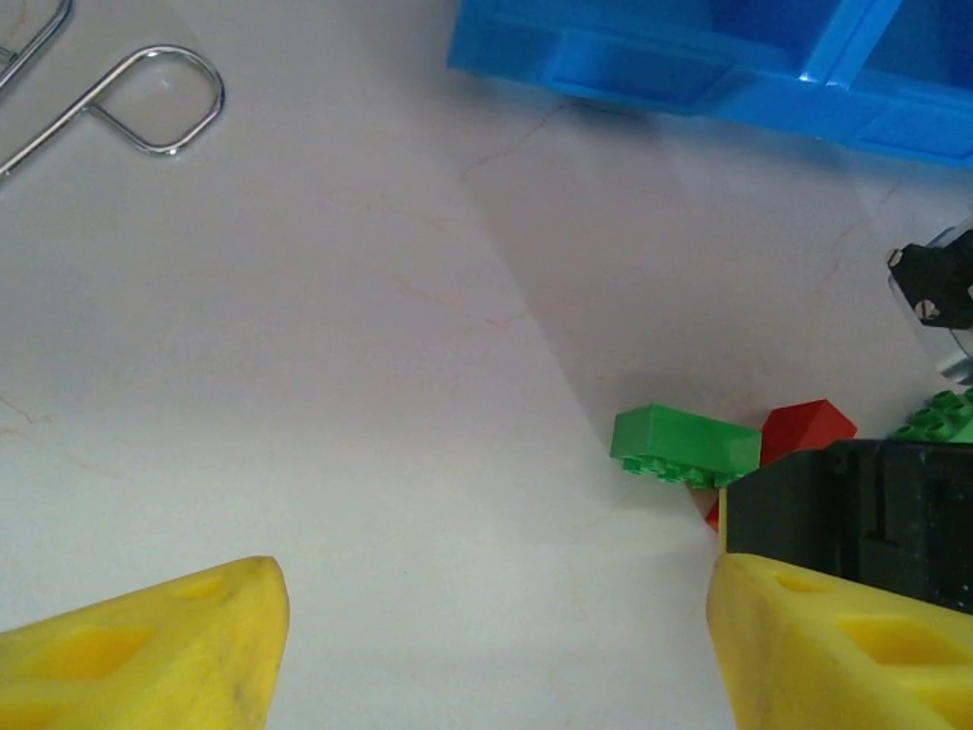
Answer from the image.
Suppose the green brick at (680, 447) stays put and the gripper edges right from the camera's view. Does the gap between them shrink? yes
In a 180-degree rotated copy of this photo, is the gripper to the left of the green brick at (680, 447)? no
